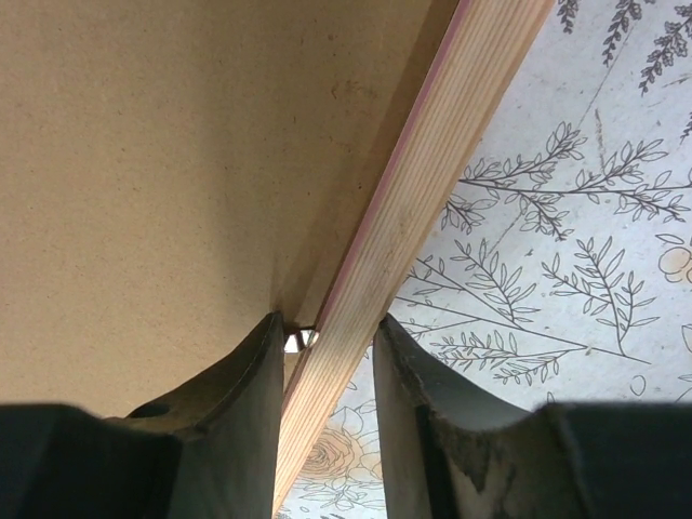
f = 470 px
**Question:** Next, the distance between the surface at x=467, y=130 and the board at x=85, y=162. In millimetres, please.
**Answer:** roughly 103 mm

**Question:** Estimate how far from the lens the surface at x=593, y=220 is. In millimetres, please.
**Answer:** roughly 136 mm

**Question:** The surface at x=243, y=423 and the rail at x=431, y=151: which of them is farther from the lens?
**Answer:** the rail at x=431, y=151

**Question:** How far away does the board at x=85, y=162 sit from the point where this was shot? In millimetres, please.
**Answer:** roughly 128 mm

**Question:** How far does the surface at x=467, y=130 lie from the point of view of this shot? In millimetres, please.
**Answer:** roughly 112 mm

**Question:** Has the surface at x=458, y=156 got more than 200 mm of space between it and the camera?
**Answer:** nope

